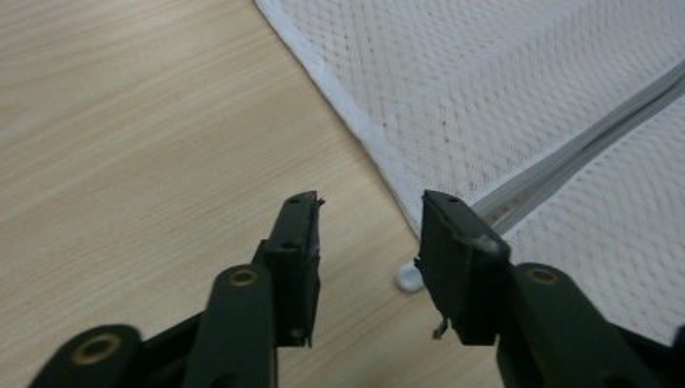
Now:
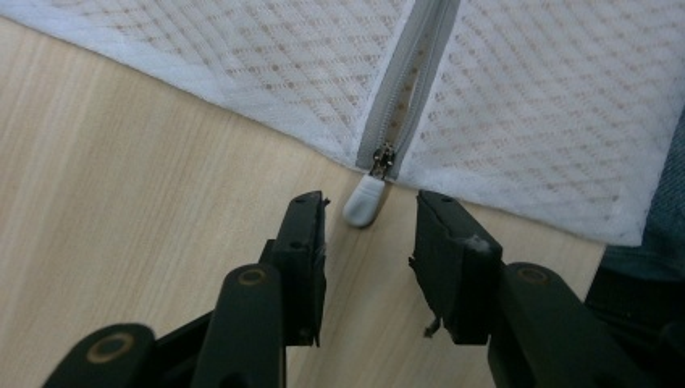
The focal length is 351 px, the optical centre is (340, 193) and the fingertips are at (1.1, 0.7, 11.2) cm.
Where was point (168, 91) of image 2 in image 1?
[327, 110]
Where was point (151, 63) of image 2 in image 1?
[330, 89]
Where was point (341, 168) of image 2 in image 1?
[415, 239]
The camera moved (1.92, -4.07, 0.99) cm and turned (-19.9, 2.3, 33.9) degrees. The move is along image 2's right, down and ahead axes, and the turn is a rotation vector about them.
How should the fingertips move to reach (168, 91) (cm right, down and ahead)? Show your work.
In image 1: (327, 110)
Lens distortion: small
Corrected for the turn = (327, 110) rotated by (19.9, -2.3, -33.9) degrees = (221, 2)
Parallax in y = 2 - 91 = -89 px
Pixels from centre = 2 - 193 = -191 px
Depth = (focal length · move down - pixels from centre · move ahead) / parallax = (351 · (-4.07) - (-191) · 0.99) / (-89) = (-1428.57 - (-189.09)) / (-89) = -1239.48 / (-89) = 13.9 cm
Right of the camera = (x - centre x) · depth / focal length = (168 - 340) · 13.9 / 351 = -6.8 cm
Down from the camera = (y - centre y) · depth / focal length = (91 - 193) · 13.9 / 351 = -4.0 cm
From the fingertips = (right, down, depth) - fingertips = (-6.8, -4.0, 13.9) - (1.1, 0.7, 11.2) = (-7.9, -4.7, 2.7) cm
Between the fingers? no
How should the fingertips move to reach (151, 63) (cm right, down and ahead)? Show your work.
In image 1: (330, 89)
Lens distortion: small
Corrected for the turn = (330, 89) rotated by (19.9, -2.3, -33.9) degrees = (207, -24)
Parallax in y = -24 - 63 = -87 px
Pixels from centre = -24 - 193 = -217 px
Depth = (focal length · move down - pixels from centre · move ahead) / parallax = (351 · (-4.07) - (-217) · 0.99) / (-87) = (-1428.57 - (-214.83)) / (-87) = -1213.74 / (-87) = 14.0 cm
Right of the camera ≈ -7.7 cm
Down from the camera ≈ -5.2 cm
From the fingertips = (right, down, depth) - fingertips = (-7.7, -5.2, 14.0) - (1.1, 0.7, 11.2) = (-8.8, -5.9, 2.8) cm
Between the fingers? no
